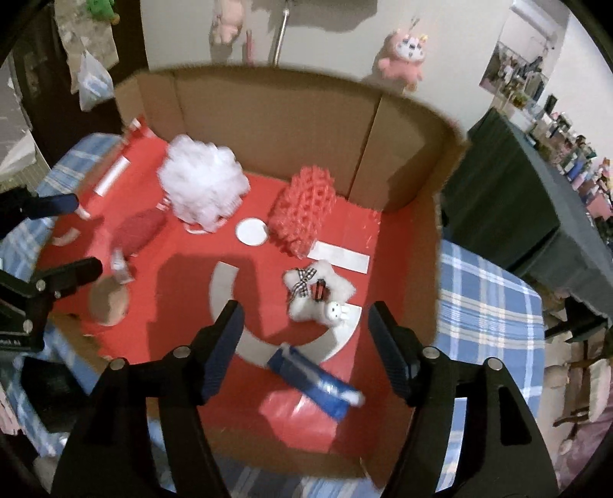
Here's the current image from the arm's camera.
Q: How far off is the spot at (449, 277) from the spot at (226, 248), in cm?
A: 24.7
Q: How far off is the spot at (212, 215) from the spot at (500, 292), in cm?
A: 36.0
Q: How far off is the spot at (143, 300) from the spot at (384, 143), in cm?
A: 26.9
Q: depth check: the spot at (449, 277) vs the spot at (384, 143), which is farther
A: spot at (449, 277)
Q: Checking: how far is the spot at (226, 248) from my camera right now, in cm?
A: 22.3
